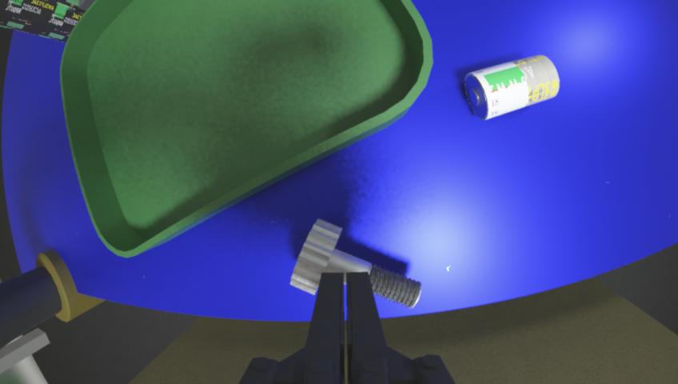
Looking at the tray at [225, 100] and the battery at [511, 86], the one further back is the tray.
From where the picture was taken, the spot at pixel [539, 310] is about 0.560 m away.
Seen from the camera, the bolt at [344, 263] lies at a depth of 0.139 m.
